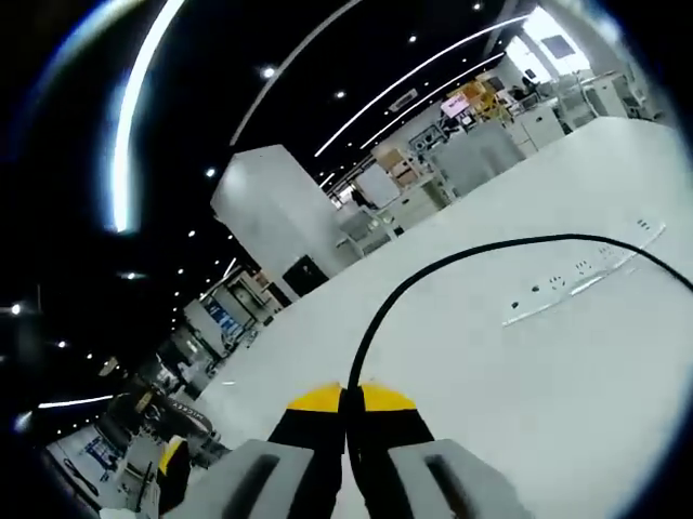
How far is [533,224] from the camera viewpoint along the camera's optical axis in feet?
0.94

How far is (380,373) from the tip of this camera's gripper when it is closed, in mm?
204

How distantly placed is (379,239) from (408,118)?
14.027 ft

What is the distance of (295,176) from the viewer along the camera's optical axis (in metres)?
2.85

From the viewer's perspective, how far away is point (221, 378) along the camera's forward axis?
3.421ft

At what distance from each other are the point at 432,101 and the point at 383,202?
454.6 centimetres

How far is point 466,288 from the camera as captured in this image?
1.050 ft

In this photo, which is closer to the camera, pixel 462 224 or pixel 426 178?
pixel 462 224

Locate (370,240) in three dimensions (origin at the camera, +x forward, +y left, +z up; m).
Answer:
(2.341, -0.221, 0.351)

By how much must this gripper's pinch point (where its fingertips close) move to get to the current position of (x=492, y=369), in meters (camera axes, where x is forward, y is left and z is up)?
(0.056, -0.132, -0.040)

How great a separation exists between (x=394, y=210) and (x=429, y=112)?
4.32 meters

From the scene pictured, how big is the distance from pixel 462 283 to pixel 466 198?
1.488 feet

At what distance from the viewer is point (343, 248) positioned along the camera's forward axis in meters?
2.86

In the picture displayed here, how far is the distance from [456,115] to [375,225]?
10.984 ft

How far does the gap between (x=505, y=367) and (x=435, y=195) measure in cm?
217.6

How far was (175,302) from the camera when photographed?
15.064 feet

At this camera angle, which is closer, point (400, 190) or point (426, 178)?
point (426, 178)

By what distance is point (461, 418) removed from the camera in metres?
0.16

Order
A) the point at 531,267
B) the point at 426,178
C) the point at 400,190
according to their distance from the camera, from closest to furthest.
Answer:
1. the point at 531,267
2. the point at 426,178
3. the point at 400,190

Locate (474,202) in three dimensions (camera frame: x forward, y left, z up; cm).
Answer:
(56.4, -36.0, 20.7)

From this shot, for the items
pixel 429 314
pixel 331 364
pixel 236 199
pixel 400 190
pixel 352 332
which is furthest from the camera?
pixel 236 199

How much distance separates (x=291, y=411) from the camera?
0.08 metres

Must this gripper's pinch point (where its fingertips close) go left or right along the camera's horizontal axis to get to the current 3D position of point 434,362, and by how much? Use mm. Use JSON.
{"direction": "right", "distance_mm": 93}

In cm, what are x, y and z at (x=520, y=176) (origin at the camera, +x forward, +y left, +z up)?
(45.4, -46.7, 26.8)

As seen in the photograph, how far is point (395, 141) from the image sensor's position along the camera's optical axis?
16.080 ft

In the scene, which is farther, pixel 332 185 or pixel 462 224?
pixel 332 185

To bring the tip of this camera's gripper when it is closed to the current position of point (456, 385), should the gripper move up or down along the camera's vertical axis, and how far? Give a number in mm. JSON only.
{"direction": "down", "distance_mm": 62}
